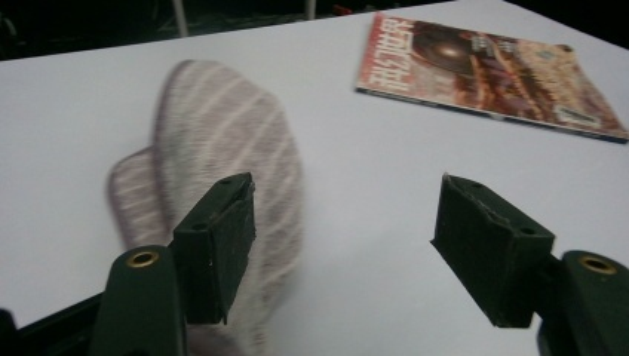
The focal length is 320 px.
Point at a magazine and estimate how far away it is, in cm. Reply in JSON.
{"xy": [490, 67], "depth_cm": 37.5}
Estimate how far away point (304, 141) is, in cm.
26.5
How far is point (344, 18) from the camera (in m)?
0.464
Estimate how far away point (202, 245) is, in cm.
6.9
